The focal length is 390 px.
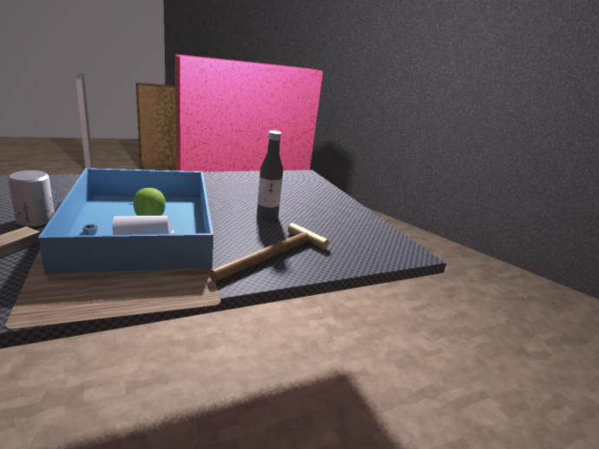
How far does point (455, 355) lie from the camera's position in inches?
75.42

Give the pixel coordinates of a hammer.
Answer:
[269,251]

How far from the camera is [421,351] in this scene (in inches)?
75.40

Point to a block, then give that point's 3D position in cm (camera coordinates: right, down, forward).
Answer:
(11,242), at (-55.6, 3.4, 75.3)

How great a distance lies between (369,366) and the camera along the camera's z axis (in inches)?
69.95

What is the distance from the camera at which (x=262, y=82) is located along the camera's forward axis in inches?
83.04

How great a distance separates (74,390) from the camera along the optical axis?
1.481 meters

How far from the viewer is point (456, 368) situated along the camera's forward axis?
183.4 centimetres

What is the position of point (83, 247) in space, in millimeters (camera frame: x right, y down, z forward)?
(-393, 41, 708)

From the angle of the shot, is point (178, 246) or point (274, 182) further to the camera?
point (274, 182)

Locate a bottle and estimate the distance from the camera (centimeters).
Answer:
(270, 180), 99.3 centimeters

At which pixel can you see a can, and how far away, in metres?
[31,197], 0.831 metres

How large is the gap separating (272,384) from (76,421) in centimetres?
71.4

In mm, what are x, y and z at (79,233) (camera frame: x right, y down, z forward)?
(-481, 19, 853)

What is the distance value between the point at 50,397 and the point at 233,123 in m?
1.489

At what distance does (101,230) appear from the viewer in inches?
34.61

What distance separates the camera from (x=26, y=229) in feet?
2.632

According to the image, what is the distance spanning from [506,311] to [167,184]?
211.5 cm

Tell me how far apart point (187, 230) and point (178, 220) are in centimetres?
5.8

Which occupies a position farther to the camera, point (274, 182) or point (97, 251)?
point (274, 182)

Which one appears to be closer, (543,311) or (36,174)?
(36,174)
